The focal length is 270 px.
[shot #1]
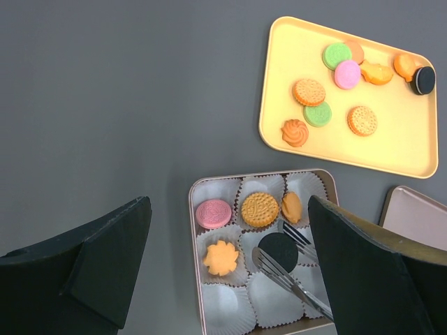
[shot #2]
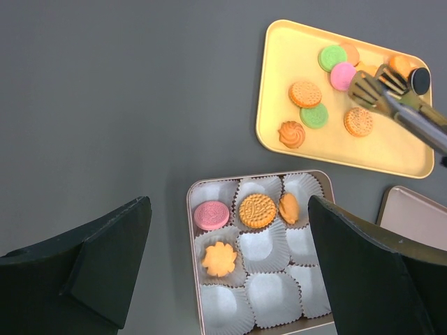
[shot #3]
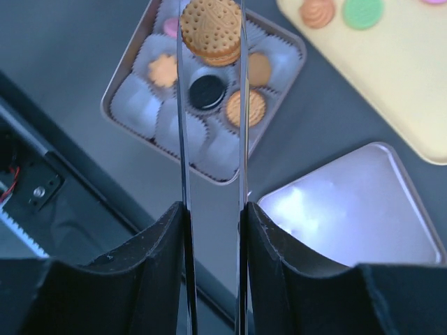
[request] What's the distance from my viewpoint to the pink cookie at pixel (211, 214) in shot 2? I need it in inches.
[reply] Somewhere near 13.4 in.
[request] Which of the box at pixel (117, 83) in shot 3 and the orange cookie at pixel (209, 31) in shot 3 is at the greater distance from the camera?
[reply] It's the box.
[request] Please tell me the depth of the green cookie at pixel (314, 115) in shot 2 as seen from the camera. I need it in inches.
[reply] Looks like 16.4 in.
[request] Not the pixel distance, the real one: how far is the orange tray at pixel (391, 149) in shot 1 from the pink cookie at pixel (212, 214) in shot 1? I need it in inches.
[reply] Somewhere around 12.3 in.
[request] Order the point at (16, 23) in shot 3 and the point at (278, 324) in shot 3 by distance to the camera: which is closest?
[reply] The point at (278, 324) in shot 3 is in front.
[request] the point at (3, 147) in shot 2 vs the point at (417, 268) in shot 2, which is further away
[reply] Farther: the point at (3, 147) in shot 2
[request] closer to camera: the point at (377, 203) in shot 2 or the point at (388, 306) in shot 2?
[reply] Going with the point at (388, 306) in shot 2.
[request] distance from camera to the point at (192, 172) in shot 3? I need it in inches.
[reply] 14.8 in or so.
